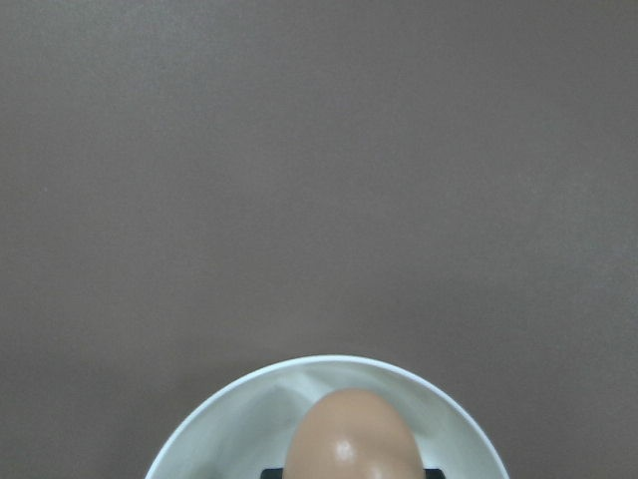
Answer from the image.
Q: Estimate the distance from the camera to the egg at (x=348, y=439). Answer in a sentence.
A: The camera is separated from the egg at (x=348, y=439) by 0.129 m.
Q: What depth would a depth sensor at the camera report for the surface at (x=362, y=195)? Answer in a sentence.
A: From the viewpoint of this photo, the surface at (x=362, y=195) is 0.193 m away.
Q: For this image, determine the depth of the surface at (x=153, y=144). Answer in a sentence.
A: From where the picture was taken, the surface at (x=153, y=144) is about 0.190 m away.
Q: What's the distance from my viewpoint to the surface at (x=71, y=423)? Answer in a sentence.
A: The estimated depth of the surface at (x=71, y=423) from the camera is 0.179 m.
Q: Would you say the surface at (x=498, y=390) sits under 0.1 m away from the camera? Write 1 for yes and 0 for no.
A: 0
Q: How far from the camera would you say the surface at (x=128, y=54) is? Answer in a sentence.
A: From the viewpoint of this photo, the surface at (x=128, y=54) is 0.192 m away.
